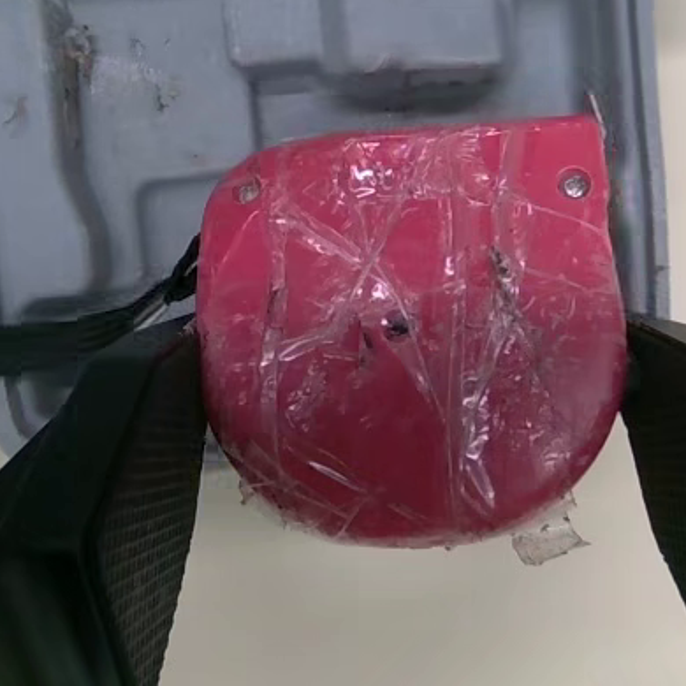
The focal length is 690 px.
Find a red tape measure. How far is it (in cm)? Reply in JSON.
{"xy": [401, 354], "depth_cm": 8.7}
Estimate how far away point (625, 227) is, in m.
0.12
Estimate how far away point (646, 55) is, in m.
0.12
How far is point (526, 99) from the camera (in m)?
0.13
